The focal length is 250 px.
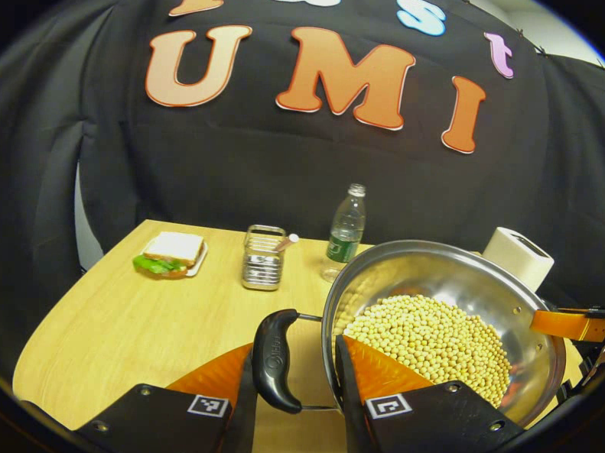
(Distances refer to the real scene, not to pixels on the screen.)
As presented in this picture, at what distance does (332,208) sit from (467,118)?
560 mm

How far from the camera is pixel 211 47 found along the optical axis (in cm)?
47.2

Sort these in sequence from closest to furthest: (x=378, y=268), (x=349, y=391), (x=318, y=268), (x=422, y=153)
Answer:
(x=349, y=391), (x=378, y=268), (x=318, y=268), (x=422, y=153)

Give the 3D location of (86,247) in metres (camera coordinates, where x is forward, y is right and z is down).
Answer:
(0.589, -0.734, 0.084)

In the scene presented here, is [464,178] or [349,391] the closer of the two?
[349,391]

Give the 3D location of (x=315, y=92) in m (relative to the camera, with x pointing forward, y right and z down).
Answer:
(0.563, 0.038, -0.405)

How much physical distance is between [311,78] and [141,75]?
21.14 inches

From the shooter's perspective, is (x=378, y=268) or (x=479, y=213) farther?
(x=479, y=213)

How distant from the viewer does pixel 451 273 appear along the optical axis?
249 mm

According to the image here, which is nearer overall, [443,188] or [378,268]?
[378,268]

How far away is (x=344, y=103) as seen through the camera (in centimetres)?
57.8

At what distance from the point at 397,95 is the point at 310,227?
0.523 metres

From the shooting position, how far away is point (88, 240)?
591 millimetres

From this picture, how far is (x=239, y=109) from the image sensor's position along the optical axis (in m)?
0.580

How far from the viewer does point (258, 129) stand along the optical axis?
61.2 centimetres

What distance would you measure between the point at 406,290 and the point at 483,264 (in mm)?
110

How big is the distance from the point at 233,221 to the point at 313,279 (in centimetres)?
37.8

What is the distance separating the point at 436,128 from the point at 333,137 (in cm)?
31.6

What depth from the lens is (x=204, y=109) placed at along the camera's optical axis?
22.56 inches

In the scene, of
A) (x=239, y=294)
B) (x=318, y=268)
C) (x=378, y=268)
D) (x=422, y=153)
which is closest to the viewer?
(x=378, y=268)

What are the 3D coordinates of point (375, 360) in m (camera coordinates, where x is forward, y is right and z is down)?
(0.106, 0.039, 0.080)

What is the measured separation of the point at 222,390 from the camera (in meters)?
0.077

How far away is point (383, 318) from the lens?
21.8 cm
